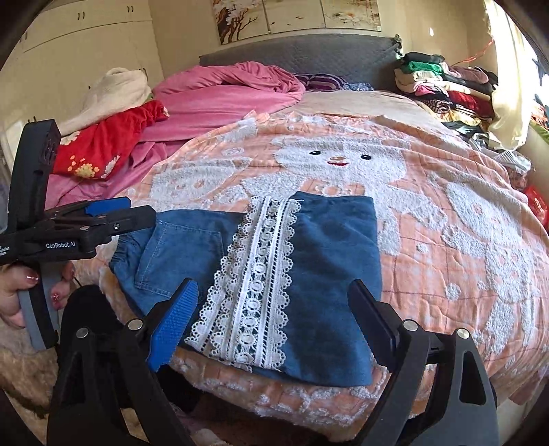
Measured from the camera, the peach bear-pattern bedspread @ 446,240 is 0.213 m away.
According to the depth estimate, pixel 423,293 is 0.175 m from the camera.
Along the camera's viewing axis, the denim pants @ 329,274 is 0.191 m out.
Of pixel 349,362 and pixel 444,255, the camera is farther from pixel 444,255.
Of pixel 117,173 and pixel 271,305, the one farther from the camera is pixel 117,173.
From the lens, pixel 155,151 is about 0.583 m away.
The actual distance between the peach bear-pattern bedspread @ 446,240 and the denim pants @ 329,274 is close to 0.185 m.
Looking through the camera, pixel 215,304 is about 0.198 m away.
